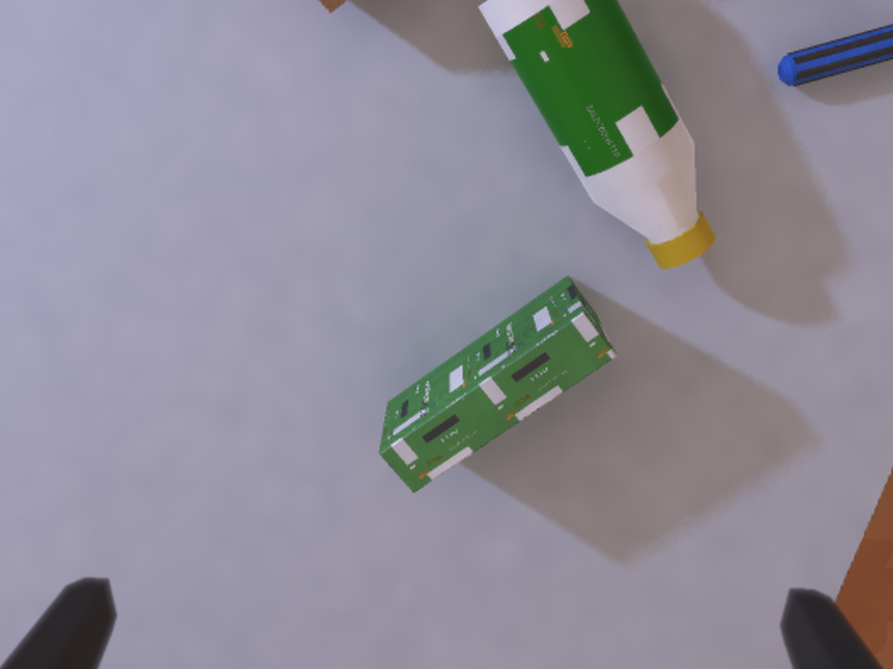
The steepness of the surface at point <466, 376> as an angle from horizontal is 90 degrees.
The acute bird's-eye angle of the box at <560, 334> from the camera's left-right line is 37 degrees.
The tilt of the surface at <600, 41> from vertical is 70 degrees.
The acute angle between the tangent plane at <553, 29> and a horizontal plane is 12 degrees.
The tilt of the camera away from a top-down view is 20 degrees.
